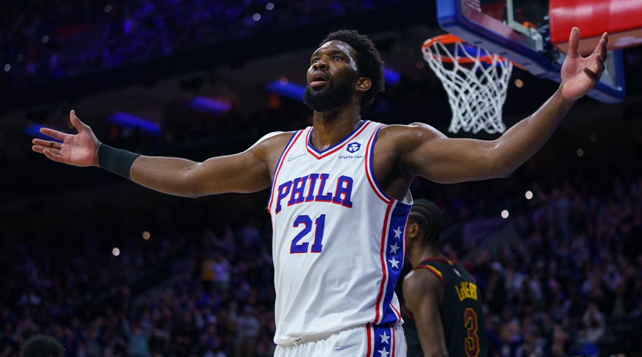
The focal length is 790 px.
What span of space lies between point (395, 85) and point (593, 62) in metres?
16.8

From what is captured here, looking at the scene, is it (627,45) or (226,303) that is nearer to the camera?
(627,45)

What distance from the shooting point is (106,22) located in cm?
2136

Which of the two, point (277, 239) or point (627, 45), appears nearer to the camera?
point (277, 239)

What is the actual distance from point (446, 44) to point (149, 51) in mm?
14825

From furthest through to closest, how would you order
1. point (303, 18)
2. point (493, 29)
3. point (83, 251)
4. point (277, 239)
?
point (83, 251) > point (303, 18) > point (493, 29) > point (277, 239)

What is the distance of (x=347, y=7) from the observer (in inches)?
680

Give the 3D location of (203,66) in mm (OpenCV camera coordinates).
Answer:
(-2901, -2769, 19406)

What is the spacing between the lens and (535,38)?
218 inches

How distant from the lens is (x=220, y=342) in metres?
13.4

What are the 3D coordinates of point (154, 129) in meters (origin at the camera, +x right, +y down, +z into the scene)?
(-5.30, -1.56, 25.09)

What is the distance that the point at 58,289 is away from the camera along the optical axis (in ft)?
59.6

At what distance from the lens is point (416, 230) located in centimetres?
450

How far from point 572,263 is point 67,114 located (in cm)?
1574

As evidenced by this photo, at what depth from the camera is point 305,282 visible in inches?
116

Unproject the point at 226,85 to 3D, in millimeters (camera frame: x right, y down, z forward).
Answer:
(-2786, -2724, 23156)

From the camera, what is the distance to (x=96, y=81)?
20.6 m

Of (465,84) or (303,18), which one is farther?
(303,18)

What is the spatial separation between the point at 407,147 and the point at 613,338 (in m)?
7.96

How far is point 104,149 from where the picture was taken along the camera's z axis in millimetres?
3666

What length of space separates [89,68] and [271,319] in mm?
10429

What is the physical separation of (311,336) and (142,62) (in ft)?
59.4

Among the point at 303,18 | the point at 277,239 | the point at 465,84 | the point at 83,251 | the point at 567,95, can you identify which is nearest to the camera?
the point at 567,95
